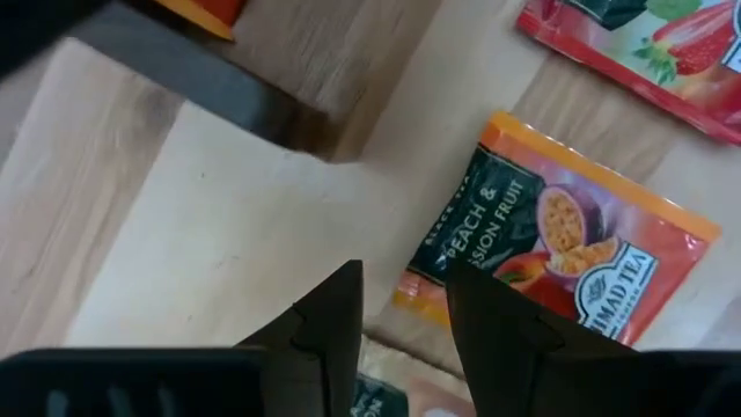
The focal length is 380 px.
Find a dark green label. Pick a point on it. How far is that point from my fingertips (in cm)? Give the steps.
Where the fingertips would meet: at (407, 277), depth ≈ 11.0 cm
Dark green label: at (484, 229), depth ≈ 11.4 cm
Ahead = object depth − fingertip depth = 11.4 − 11.0 = 0.4 cm
Right of the fingertips ≈ 2.4 cm
Down from the fingertips ≈ -1.4 cm
Straight-line distance = √(ahead² + right² + down²) = √(0.4² + 2.4² + (-1.4)²) = 2.8 cm
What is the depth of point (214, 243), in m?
0.120
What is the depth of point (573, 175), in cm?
11.0
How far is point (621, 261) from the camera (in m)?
0.112
